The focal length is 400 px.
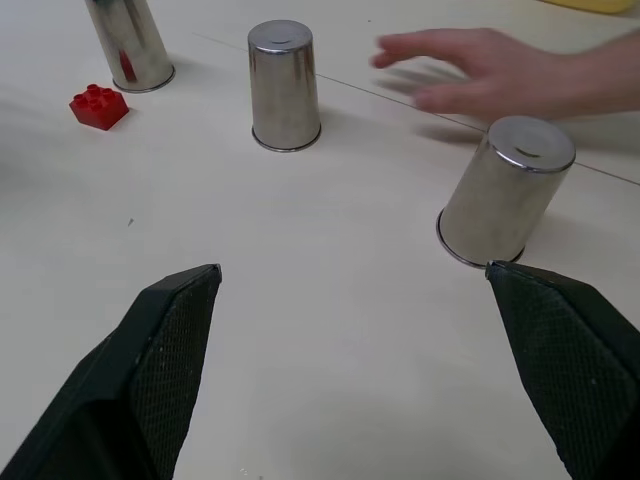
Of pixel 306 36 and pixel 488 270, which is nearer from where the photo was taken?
pixel 488 270

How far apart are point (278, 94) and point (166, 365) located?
25.1cm

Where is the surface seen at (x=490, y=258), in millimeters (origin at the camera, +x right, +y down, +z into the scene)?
(114, 12, 254)

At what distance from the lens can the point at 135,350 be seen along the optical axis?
6.2 centimetres

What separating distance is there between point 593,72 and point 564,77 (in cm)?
1.6

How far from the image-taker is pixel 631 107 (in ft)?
0.86

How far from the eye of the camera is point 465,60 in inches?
11.68

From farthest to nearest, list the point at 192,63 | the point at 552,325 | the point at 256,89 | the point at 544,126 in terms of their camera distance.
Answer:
the point at 192,63, the point at 256,89, the point at 544,126, the point at 552,325

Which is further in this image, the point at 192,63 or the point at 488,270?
the point at 192,63

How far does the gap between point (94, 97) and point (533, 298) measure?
36.4 cm

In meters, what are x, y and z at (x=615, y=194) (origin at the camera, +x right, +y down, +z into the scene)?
(0.227, -0.034, 0.295)

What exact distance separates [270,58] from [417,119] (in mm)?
147

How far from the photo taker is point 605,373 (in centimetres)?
6.2

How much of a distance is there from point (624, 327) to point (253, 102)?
28.6 cm

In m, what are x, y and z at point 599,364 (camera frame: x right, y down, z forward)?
(0.046, 0.020, 0.064)

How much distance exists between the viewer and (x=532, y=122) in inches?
8.90

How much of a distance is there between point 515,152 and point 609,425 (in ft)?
0.58

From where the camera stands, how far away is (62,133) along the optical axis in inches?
12.92

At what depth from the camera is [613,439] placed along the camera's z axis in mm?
61

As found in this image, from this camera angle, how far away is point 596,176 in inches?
12.07

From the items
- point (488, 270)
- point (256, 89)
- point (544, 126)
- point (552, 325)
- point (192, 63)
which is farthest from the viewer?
point (192, 63)

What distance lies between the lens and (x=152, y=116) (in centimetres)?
34.3

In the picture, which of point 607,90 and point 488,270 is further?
point 607,90
